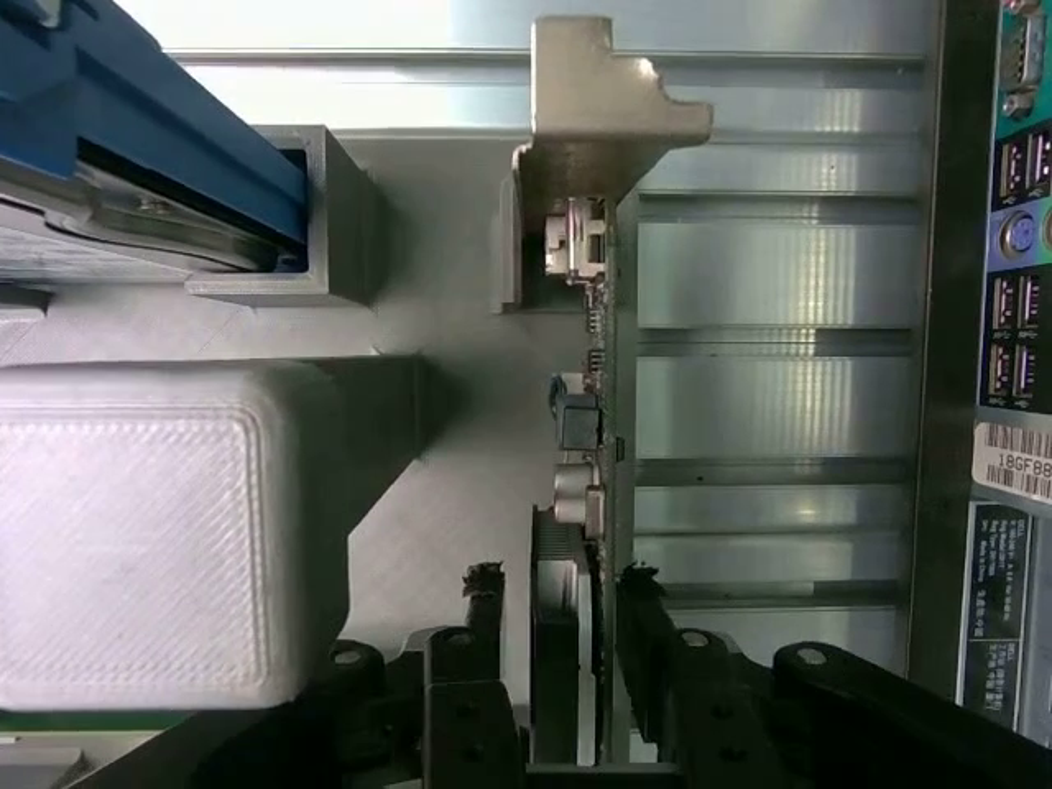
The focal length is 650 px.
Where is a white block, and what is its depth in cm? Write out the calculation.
Pixel: (150, 526)
Edges: (176, 364), (176, 707)
Span in pixels = 707 − 364 = 343 px
True span ≈ 2.8 cm
Depth = focal length × true span / span in pixels = 650 × 2.8 / 343 = 5.3 cm
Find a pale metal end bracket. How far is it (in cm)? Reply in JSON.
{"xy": [602, 99], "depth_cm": 6.8}
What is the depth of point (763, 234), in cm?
19.2
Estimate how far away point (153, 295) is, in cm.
18.7
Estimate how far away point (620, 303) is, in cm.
19.1
